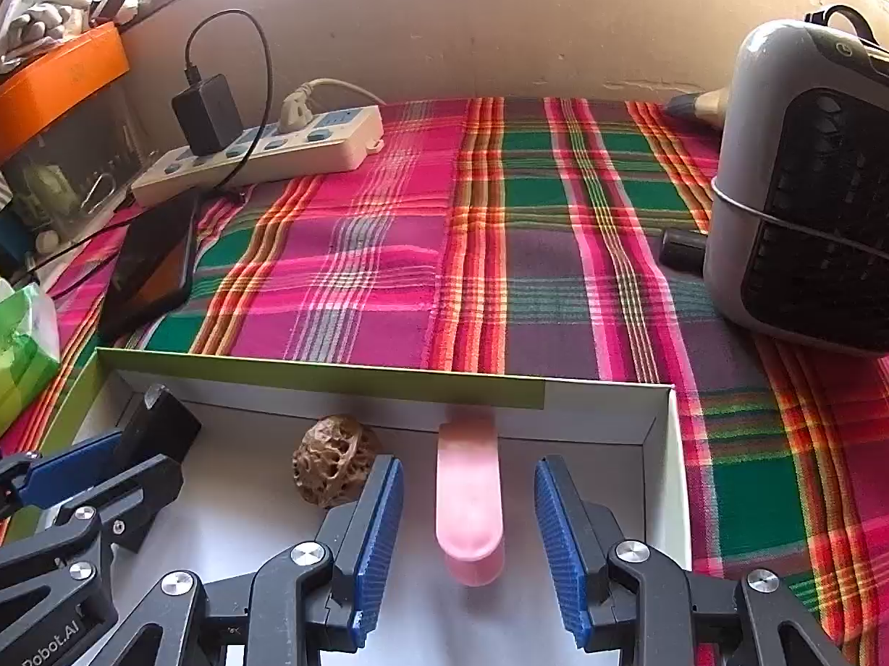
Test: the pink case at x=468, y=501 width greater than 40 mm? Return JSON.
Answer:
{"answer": false}
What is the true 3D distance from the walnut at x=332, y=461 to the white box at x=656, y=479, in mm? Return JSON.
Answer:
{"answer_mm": 96}
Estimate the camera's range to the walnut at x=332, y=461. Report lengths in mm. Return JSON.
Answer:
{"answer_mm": 125}
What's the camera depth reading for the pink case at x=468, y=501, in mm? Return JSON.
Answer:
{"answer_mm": 115}
